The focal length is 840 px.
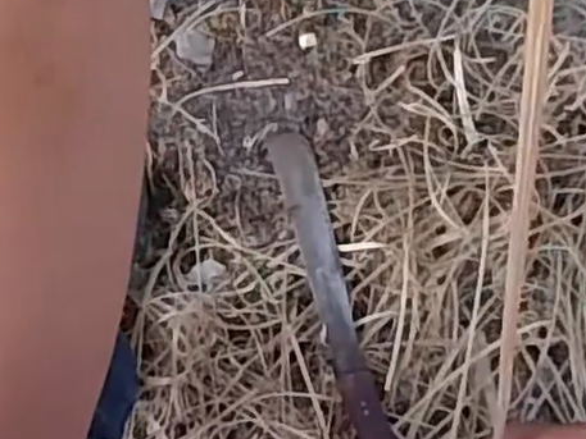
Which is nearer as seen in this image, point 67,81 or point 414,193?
point 67,81

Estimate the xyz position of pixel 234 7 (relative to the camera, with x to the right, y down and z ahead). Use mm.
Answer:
(-69, -247, 993)

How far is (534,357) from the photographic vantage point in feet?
3.064

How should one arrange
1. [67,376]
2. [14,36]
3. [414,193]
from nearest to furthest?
[14,36] → [67,376] → [414,193]

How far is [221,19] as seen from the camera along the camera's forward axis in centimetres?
99.1

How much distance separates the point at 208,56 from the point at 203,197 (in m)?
0.171

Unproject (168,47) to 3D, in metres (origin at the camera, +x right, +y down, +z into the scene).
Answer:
(-0.144, -0.199, 0.979)

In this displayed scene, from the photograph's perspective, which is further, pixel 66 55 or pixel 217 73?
pixel 217 73

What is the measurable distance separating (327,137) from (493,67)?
21.7 cm

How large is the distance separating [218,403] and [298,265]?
0.578ft

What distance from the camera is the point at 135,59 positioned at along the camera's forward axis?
0.222 meters

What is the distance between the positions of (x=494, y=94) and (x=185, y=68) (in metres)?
0.357

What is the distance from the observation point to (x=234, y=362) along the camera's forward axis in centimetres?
88.3

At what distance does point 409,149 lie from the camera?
954 mm

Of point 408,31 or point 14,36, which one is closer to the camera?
point 14,36

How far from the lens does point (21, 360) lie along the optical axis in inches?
9.52

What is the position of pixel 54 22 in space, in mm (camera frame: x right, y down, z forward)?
(-52, -43, 184)

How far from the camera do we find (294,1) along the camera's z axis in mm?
999

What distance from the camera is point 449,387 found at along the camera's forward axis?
91.8 centimetres

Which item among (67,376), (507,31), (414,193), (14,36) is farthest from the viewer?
(507,31)

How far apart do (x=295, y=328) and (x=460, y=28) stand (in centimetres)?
40.9

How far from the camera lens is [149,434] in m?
0.855

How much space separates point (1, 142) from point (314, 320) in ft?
2.463
